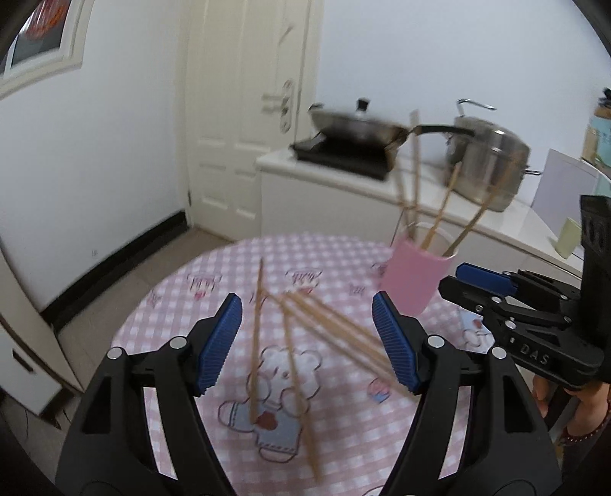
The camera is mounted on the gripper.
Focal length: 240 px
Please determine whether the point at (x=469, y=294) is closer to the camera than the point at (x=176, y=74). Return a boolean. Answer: true
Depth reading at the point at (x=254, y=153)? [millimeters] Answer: approximately 1164 mm
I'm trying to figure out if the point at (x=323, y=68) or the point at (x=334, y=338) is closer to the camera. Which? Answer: the point at (x=334, y=338)
